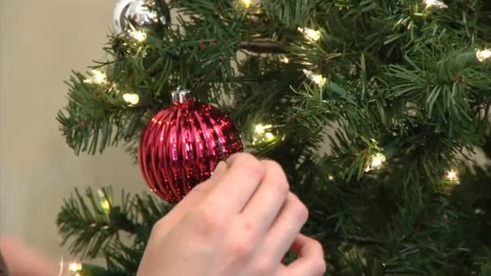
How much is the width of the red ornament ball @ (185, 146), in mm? 68 millimeters
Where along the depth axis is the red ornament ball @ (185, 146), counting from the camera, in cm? 56.2 centimeters
